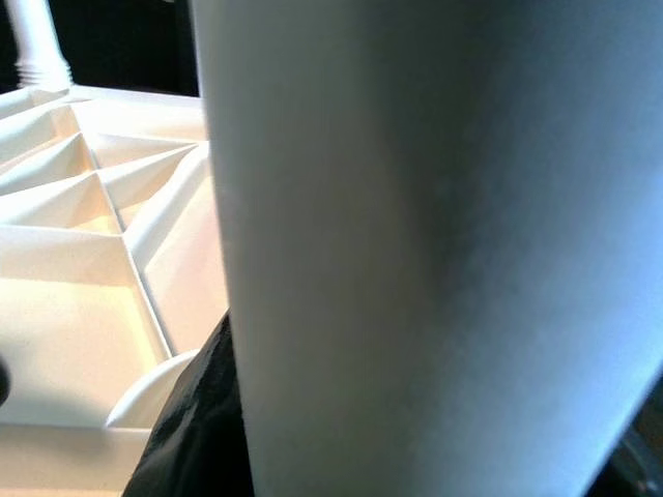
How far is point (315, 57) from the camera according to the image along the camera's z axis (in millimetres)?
46

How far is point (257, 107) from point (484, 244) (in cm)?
3.2

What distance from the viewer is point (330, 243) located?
0.052m

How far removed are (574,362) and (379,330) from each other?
0.086 ft

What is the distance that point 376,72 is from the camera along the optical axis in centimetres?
4.5

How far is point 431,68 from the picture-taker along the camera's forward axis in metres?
0.044

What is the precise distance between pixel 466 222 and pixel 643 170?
1.9 centimetres

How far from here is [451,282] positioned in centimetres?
5.0

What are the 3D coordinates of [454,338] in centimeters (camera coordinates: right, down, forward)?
(1.5, 1.2, 5.3)

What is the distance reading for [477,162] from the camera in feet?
0.150

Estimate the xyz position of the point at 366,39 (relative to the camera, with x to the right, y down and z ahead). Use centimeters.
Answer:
(0.4, -2.2, 4.4)

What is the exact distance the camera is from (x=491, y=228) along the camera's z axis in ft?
0.157

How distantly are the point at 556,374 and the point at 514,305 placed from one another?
1.3cm

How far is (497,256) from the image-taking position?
0.049 m

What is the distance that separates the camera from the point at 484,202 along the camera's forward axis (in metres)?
0.047

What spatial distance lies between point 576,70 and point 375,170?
0.074 feet

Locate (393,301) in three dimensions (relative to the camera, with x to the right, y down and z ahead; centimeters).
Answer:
(0.8, 0.7, 5.2)

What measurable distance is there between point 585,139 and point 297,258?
0.036 metres
